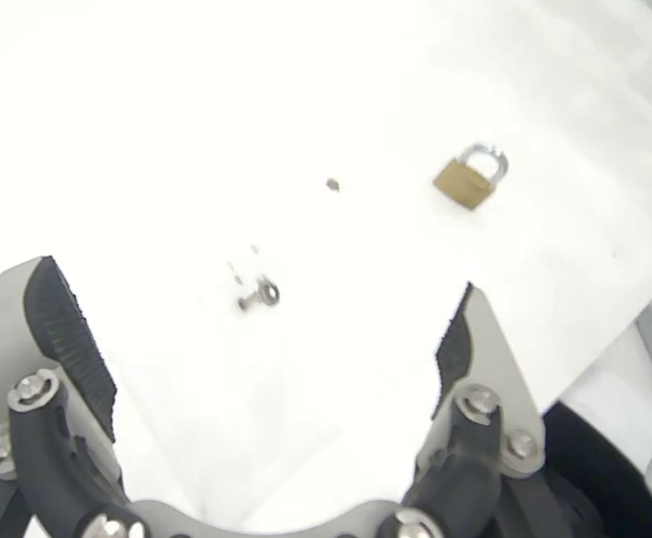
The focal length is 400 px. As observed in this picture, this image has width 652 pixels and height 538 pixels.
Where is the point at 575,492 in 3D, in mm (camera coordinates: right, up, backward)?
(395, -353, -647)

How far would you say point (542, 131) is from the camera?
16.95 inches

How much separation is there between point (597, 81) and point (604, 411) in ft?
1.534

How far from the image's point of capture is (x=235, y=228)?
1.018 ft

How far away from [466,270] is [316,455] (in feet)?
0.635

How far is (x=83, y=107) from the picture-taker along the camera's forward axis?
31.7 centimetres

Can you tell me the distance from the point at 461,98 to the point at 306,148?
18.2 centimetres

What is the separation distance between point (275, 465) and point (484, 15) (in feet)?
1.727

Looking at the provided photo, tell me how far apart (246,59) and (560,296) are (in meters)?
0.358

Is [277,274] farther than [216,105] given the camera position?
No

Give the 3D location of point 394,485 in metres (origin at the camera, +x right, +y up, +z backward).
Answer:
(0.047, -0.148, -0.272)

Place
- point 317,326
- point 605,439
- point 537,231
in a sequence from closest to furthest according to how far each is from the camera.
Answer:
point 317,326 → point 537,231 → point 605,439

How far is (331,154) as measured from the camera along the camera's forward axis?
359 millimetres

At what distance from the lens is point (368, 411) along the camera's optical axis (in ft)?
0.937

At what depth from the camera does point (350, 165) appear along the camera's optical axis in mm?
359

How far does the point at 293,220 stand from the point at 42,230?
192 mm

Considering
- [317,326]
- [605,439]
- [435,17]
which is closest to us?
[317,326]

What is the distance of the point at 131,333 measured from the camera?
0.263 metres

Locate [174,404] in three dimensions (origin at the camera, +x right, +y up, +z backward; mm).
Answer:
(-101, -91, -254)

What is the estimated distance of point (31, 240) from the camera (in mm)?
267

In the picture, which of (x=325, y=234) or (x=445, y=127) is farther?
(x=445, y=127)

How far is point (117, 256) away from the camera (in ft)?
0.916

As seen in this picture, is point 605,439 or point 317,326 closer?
point 317,326
